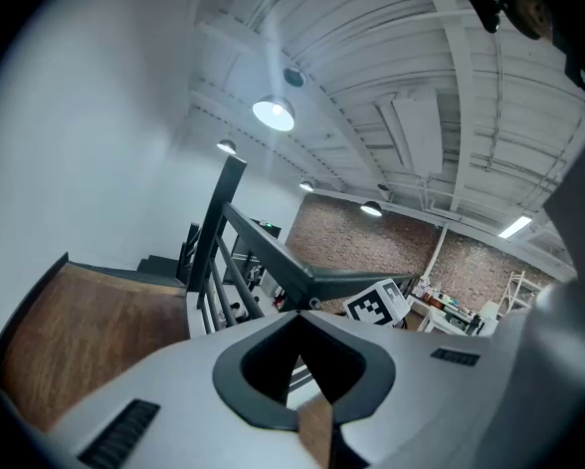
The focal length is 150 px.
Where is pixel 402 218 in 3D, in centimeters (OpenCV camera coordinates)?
(331.6, -48.8, 389.2)

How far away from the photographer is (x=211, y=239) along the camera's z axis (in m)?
1.169

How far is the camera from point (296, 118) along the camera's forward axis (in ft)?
9.461

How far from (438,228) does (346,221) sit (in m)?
3.026

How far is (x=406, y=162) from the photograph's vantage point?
2.075 meters

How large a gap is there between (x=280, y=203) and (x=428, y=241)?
5.741m

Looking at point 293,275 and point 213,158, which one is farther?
point 213,158

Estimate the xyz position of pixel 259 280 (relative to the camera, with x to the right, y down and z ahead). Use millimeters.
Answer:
(-1831, 2497, 7949)

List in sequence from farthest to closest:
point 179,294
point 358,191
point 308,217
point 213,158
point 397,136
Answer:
1. point 308,217
2. point 358,191
3. point 213,158
4. point 397,136
5. point 179,294

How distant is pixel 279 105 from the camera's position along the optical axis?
1225mm

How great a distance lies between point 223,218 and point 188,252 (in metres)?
1.892

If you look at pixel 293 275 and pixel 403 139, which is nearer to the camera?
pixel 293 275

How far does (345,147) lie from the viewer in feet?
10.594

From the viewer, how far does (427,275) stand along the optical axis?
2.964 metres

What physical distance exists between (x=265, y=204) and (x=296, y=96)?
4.466m

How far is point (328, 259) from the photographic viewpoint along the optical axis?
554.6 centimetres

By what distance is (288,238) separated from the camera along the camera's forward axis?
7612 mm

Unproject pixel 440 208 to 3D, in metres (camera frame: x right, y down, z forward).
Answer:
(3.949, -0.705, 2.977)

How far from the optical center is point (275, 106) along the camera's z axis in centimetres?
131.6

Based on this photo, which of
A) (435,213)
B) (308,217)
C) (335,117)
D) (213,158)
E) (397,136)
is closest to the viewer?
(397,136)

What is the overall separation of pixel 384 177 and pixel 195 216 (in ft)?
20.077

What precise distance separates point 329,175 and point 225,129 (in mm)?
3914

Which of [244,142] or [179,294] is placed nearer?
[179,294]
